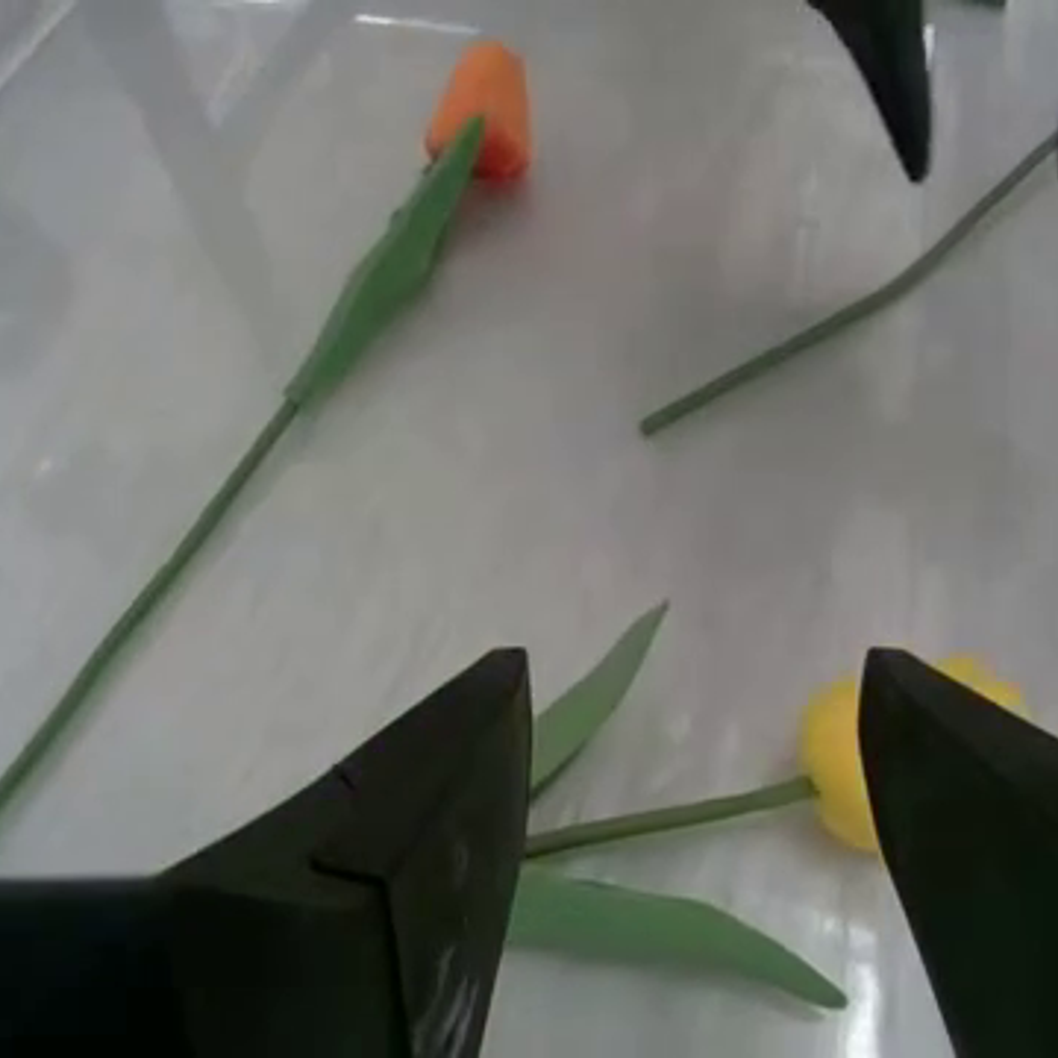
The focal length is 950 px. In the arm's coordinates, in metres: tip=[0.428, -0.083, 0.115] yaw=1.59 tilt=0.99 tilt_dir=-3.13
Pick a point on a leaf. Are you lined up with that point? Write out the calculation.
Leaf: pixel (592, 921)
Where the gripper would land if it went straight down: (658, 931)
Error right in the picture ≈ -0.014 m
Error up in the picture ≈ 0.002 m
Picture right, in the arm's axes = (cos(yaw), sin(yaw)) = (cos(1.59), sin(1.59)) = (-0.019, 1.000)
Picture up, in the arm's axes = (-sin(yaw), cos(yaw)) = (-1.000, -0.019)
Move = error right × picture right + error up × picture up = -0.014 × (-0.019, 1.000) + 0.002 × (-1.000, -0.019) = (-0.002, -0.014) m
New position = tip + move = (0.428, -0.083) + (-0.002, -0.014) = (0.426, -0.097) m
Length of the move = √((-0.002)² + (-0.014)²) = 0.014 m
Lined up (within 0.02 m)? 0.014 < 0.02, so yes
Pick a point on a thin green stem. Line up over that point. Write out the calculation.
Thin green stem: pixel (77, 695)
Where the gripper would land if it went straight down: (658, 931)
Error right in the picture ≈ -0.141 m
Error up in the picture ≈ 0.056 m
Picture right, in the arm's axes = (cos(yaw), sin(yaw)) = (cos(1.59), sin(1.59)) = (-0.019, 1.000)
Picture up, in the arm's axes = (-sin(yaw), cos(yaw)) = (-1.000, -0.019)
Move = error right × picture right + error up × picture up = -0.141 × (-0.019, 1.000) + 0.056 × (-1.000, -0.019) = (-0.053, -0.142) m
New position = tip + move = (0.428, -0.083) + (-0.053, -0.142) = (0.375, -0.225) m
Length of the move = √((-0.053)² + (-0.142)²) = 0.152 m
Lined up before the move (within 0.02 m)? 0.152 ≥ 0.02, so no
